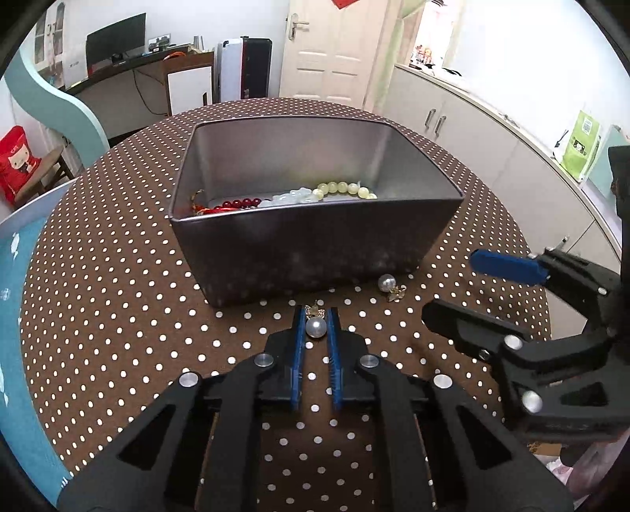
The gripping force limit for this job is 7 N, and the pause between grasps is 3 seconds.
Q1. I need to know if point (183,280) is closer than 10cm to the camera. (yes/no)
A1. no

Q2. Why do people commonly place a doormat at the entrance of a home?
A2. A doormat allows people to wipe dirt and moisture from their shoes before entering.

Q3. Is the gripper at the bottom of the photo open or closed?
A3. The gripper is nearly closed, with only a narrow gap between its blue-lined jaws.

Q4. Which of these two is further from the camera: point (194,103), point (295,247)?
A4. point (194,103)

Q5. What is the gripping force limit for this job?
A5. The gripping force limit for this job is 7 N.

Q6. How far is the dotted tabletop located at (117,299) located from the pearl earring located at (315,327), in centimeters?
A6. approx. 12.9cm

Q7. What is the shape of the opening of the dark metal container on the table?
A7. The opening of the container is rectangular.

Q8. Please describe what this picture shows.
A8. The picture shows a black gripper with blue-lined jaws at a brown table with white dots, on which a dark metal container holds beaded jewelry and small pearl-like ornaments lie nearby, in a room with a desk, a monitor, a door and white cabinets.

